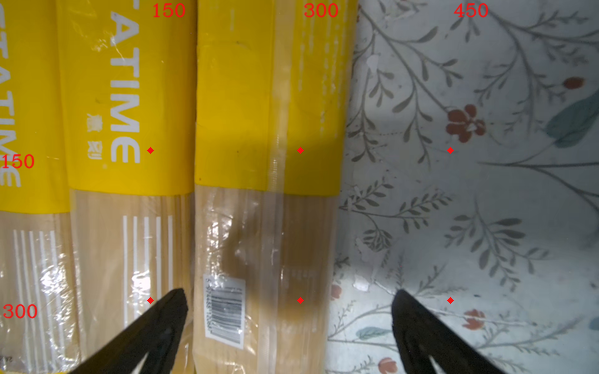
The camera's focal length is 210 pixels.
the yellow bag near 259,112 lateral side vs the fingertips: left
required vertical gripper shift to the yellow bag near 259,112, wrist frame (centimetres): up: 7
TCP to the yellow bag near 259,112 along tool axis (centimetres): 4
